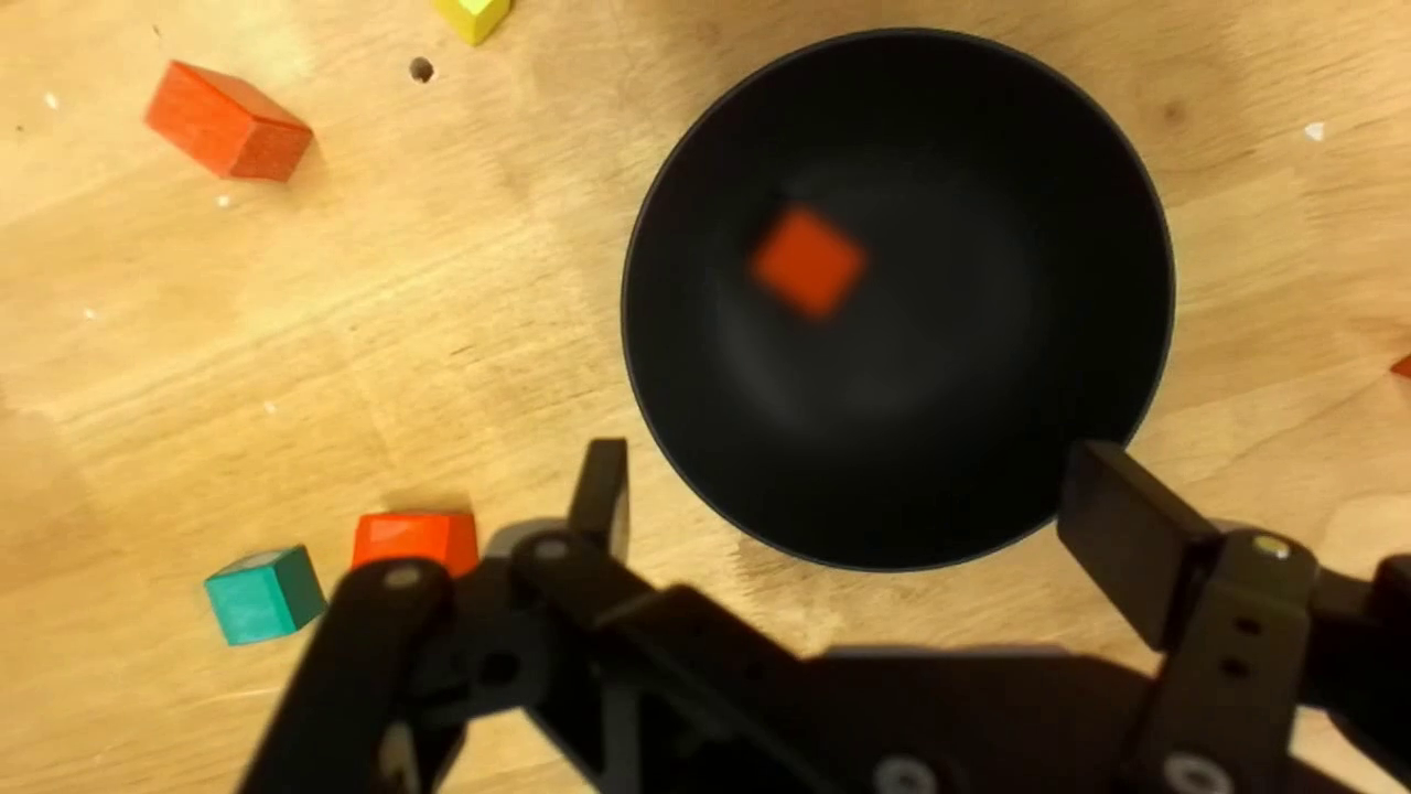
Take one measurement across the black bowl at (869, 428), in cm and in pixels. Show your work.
Actual size ~ 16.8 cm
Edges: (699, 494), (1092, 100)
Apparent size = sqrt((1092 - 699)**2 + (494 - 100)**2) = 556 px
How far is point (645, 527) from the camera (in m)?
0.348
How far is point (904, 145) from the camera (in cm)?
29.5
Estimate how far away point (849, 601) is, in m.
0.345
